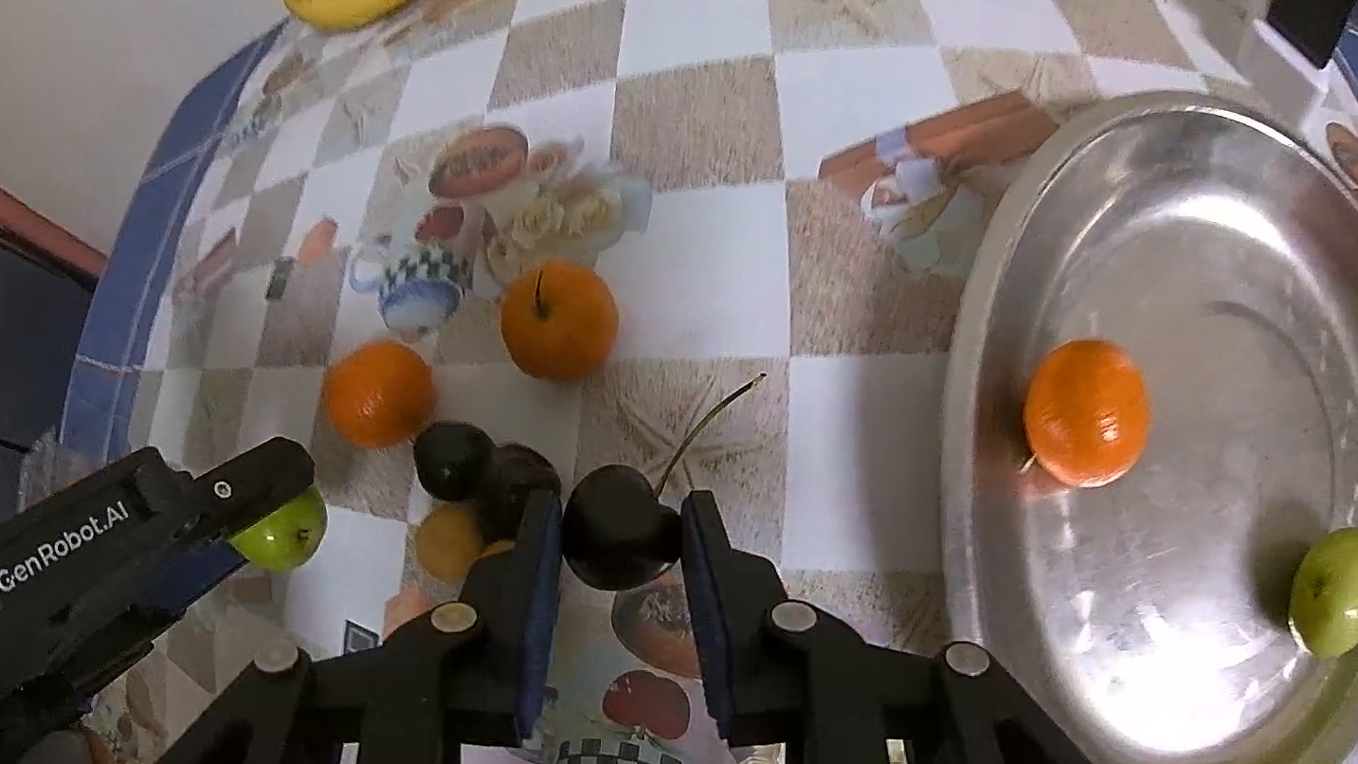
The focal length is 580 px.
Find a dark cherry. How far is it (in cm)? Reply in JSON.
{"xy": [623, 531], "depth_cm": 11.5}
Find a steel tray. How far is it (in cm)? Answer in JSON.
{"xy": [997, 316], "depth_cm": 11.8}
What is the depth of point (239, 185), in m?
0.35
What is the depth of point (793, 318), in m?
0.17
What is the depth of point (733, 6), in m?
0.22
